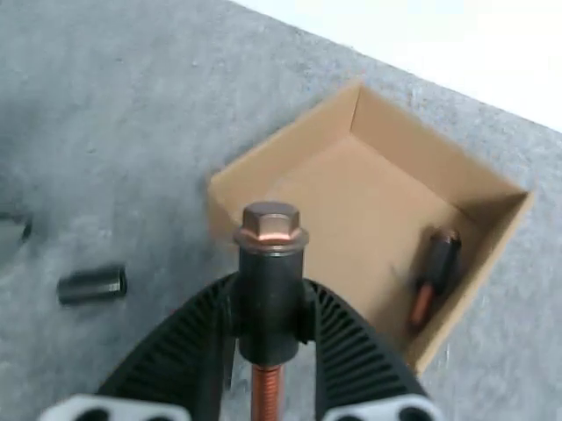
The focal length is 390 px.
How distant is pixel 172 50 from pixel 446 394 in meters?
0.376

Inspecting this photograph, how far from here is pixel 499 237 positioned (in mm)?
251

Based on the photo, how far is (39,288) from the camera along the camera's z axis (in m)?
0.239

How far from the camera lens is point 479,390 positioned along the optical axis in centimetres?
23.6

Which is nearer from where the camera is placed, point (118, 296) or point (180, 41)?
point (118, 296)

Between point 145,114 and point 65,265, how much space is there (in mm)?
146

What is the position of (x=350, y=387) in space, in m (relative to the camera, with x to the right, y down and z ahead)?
(0.012, 0.037, 0.084)

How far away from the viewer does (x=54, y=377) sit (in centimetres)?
21.3

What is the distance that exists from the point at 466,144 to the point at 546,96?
0.333 ft

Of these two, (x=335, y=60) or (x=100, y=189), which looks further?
(x=335, y=60)

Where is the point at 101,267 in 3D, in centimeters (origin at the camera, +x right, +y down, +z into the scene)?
(-12.1, 3.6, 25.2)

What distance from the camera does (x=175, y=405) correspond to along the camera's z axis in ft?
0.252

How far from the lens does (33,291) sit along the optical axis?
238 millimetres

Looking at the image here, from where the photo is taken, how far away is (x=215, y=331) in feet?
0.329

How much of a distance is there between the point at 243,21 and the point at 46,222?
30.3 centimetres

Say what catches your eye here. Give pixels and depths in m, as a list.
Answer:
- box [369,184]: 0.323 m

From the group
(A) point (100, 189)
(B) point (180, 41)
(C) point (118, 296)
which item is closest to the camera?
(C) point (118, 296)

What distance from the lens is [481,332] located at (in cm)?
25.9
